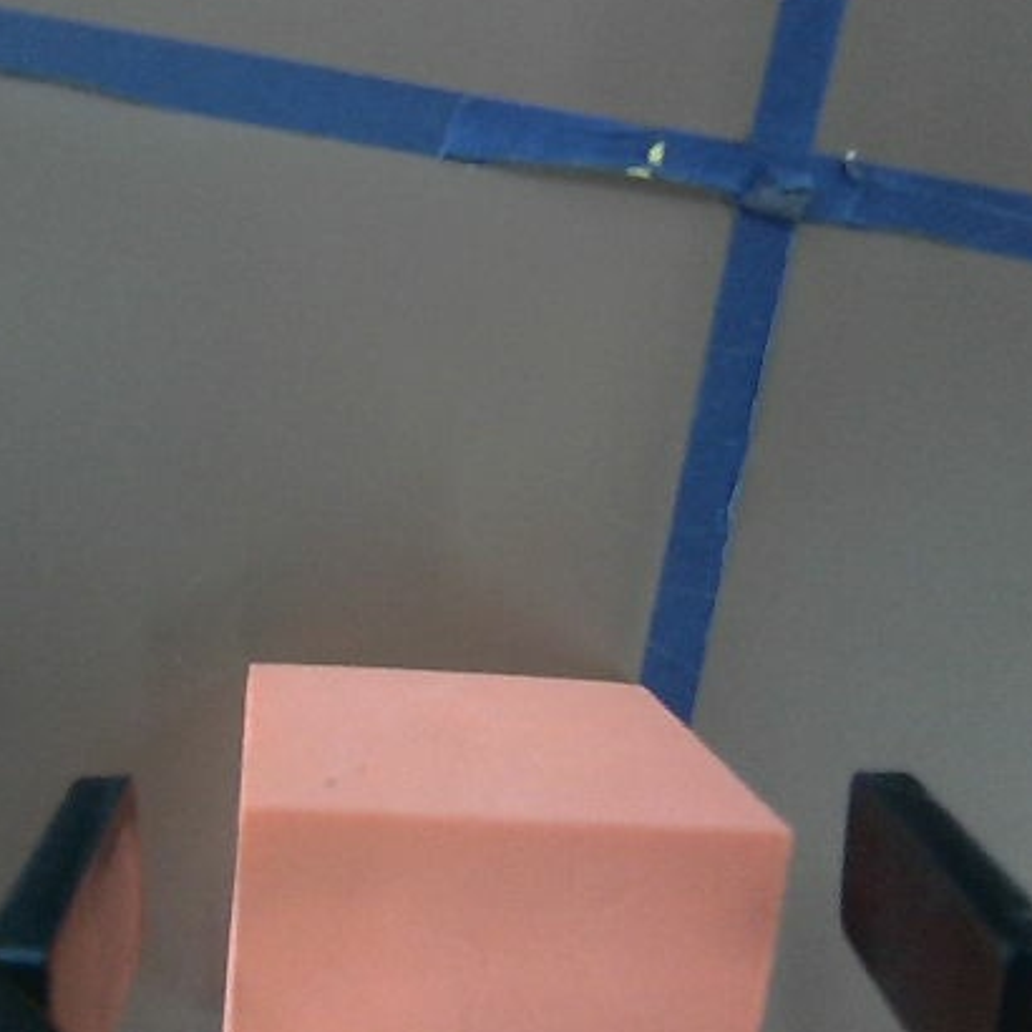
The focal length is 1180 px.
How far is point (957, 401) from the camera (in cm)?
18.3
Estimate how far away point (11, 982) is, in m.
0.104
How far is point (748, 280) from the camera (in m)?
0.177
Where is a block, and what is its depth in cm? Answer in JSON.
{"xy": [509, 892], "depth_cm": 12.5}
